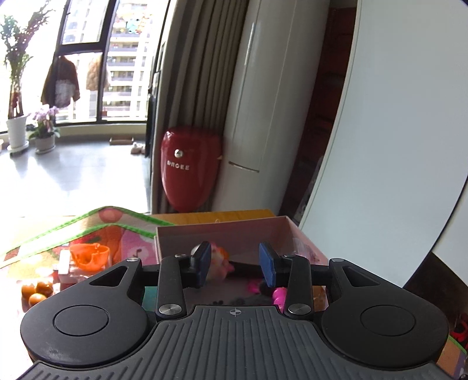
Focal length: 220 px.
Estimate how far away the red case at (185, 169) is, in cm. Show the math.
Physical size ≈ 24.2 cm
Endpoints: (160, 169), (218, 170)
Apparent size = √((218 - 160)² + (170 - 169)²) = 58 px
Distance = focal length · physical size / apparent size = 220 · 24.2 / 58 = 91.8 cm
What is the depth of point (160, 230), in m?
0.243
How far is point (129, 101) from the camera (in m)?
2.329
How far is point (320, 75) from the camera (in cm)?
85.4
